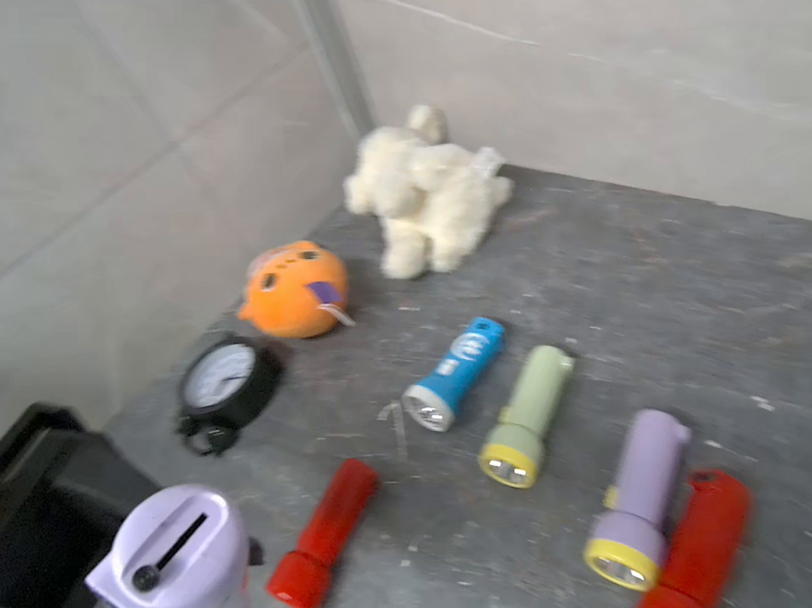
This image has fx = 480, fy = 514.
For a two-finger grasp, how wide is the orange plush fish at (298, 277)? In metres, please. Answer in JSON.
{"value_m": 0.119}
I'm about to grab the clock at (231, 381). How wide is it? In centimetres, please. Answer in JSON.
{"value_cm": 13.7}
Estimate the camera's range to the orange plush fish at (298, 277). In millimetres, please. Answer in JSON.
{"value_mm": 535}
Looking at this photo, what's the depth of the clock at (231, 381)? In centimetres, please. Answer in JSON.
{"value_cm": 56.4}
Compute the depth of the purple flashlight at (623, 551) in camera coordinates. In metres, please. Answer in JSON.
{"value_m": 0.316}
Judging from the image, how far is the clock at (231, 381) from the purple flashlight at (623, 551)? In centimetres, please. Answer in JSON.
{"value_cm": 45.1}
